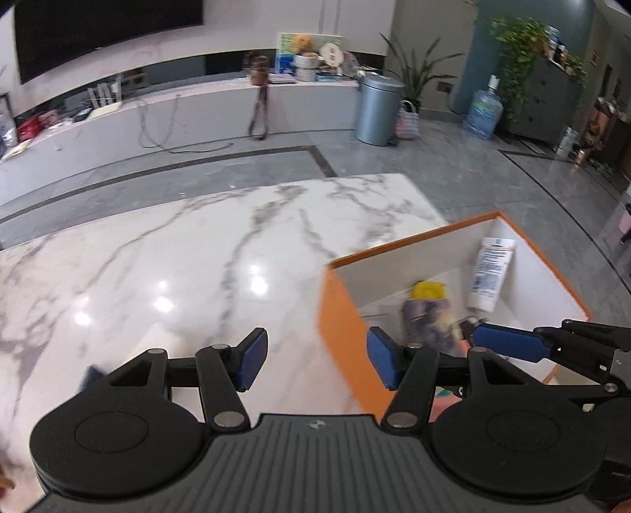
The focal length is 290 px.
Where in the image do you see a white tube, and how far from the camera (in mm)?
(489, 272), 372 mm

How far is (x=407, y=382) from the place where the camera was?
7.7 centimetres

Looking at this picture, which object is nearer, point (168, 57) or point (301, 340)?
point (301, 340)

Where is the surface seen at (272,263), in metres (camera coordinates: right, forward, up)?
(-0.063, 0.420, 0.001)

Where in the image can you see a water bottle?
(483, 112)

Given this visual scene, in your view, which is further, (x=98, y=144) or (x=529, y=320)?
(x=98, y=144)

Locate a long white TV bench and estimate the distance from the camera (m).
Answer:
[197,106], 1.319 m

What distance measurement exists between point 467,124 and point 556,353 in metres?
2.623

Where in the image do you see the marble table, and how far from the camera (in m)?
(177,256), 0.412 m

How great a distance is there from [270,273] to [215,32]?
1.634m

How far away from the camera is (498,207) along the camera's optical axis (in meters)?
1.356

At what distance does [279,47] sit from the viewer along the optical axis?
140.4 centimetres

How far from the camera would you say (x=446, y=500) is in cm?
3.5

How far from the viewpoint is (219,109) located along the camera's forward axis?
1378mm

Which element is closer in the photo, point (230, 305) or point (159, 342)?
point (159, 342)

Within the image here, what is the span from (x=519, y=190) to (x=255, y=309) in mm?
1911

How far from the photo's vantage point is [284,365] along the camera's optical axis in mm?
322

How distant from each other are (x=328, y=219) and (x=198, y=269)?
227mm

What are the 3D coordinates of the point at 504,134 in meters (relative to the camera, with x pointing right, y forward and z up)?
(1.765, 2.157, 1.216)

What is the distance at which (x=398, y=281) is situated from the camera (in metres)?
0.368

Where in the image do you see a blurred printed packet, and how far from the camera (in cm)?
[428,319], 29.6 cm

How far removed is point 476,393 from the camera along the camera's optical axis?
6.4cm

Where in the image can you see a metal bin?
(376, 108)
